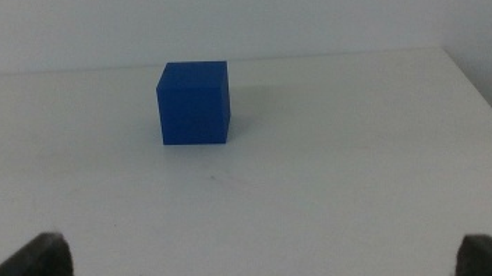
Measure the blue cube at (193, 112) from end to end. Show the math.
Real size: about 6.8 cm
Edges: (193, 62), (193, 144)
Size in pixels = 144 - 62 = 82 px
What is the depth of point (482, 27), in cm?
64.2
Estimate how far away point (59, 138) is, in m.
0.525
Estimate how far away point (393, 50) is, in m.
0.650
